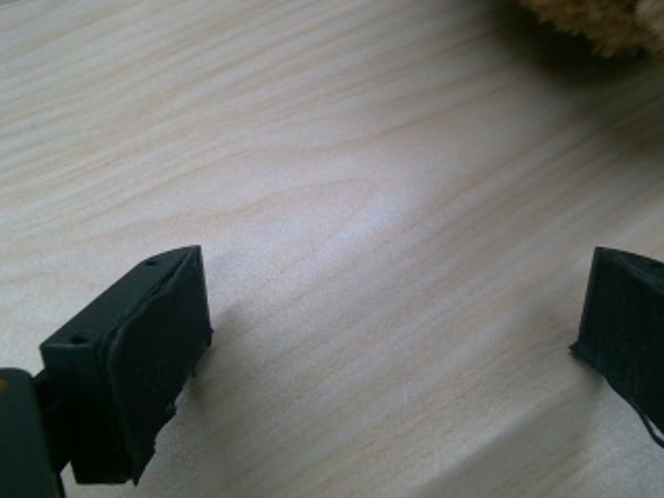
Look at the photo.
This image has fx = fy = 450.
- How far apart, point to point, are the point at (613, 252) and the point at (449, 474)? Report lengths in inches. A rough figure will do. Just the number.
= 2
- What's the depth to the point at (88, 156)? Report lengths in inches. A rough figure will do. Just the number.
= 5
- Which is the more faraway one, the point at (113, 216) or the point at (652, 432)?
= point at (113, 216)
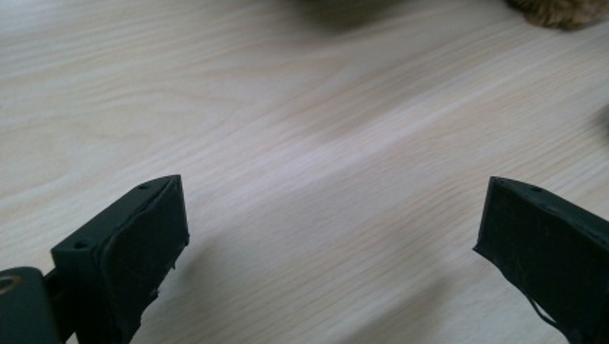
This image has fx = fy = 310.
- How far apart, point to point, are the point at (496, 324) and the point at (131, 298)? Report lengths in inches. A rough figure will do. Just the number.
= 4
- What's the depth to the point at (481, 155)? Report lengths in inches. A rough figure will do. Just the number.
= 5
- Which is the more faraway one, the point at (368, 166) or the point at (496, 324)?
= point at (368, 166)
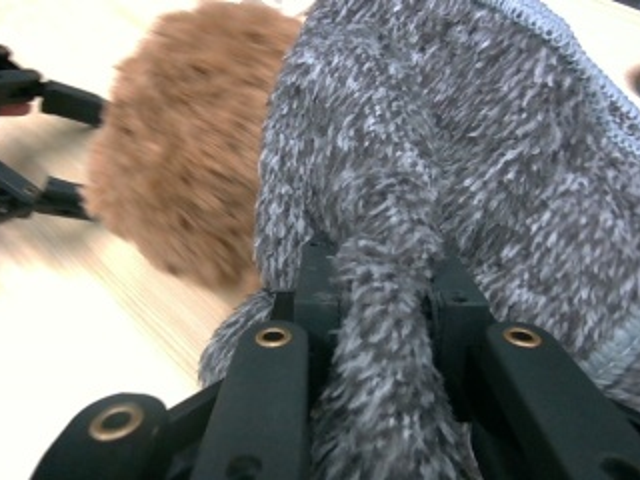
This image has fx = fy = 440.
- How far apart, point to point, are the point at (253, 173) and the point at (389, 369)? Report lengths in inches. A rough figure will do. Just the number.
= 4
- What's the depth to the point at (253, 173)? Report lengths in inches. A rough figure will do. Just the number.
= 6
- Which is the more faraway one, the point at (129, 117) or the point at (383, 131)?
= point at (129, 117)
